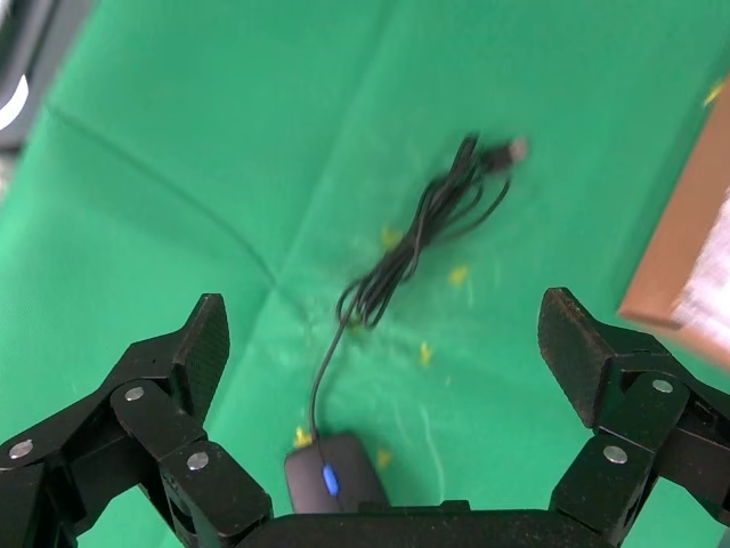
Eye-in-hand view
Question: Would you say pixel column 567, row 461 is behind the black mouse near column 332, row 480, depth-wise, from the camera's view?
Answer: yes

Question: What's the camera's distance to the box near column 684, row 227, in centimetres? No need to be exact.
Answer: 34

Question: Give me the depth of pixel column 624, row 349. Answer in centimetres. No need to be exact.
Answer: 12

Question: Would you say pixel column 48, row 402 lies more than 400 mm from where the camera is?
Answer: no

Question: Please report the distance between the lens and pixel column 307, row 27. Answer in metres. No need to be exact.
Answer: 0.29

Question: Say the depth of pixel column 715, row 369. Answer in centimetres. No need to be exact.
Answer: 39

